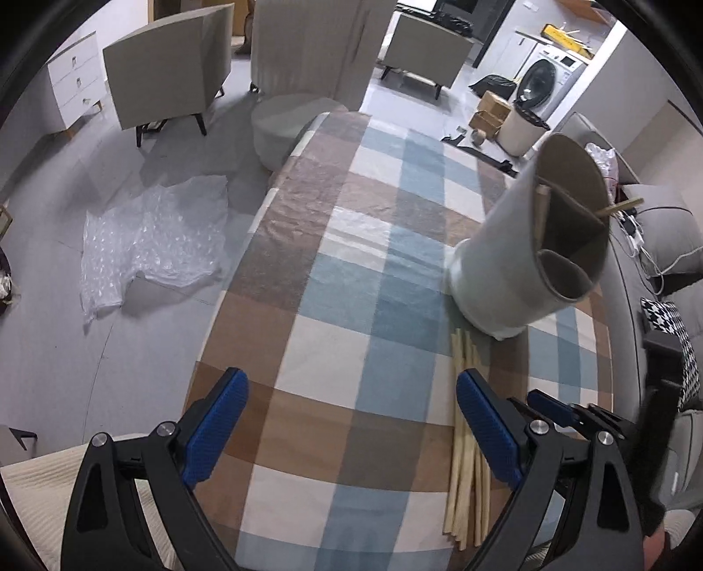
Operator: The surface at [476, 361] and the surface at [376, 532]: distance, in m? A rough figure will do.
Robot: Close to 0.18 meters.
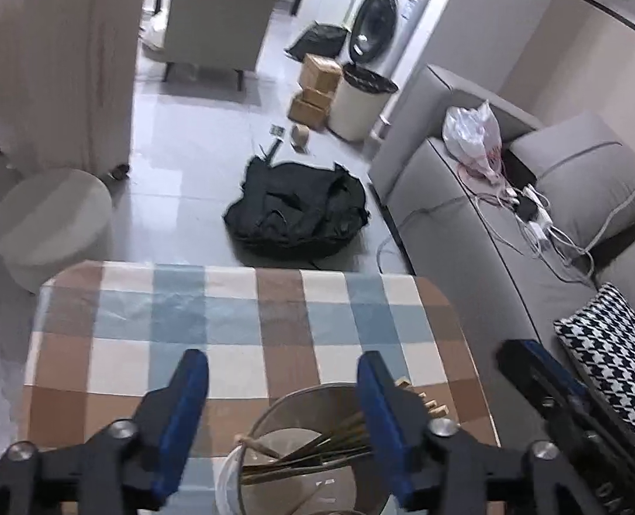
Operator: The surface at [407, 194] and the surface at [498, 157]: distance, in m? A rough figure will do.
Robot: Close to 0.32 meters.
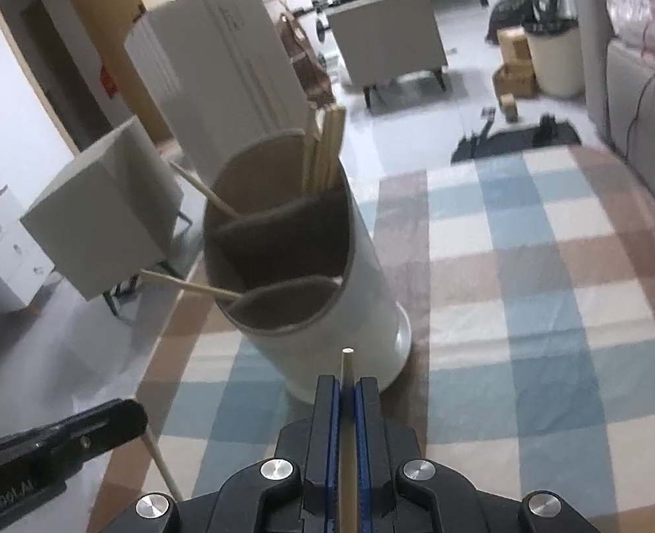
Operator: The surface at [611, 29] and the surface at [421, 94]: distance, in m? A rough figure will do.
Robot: Close to 1.03 meters.
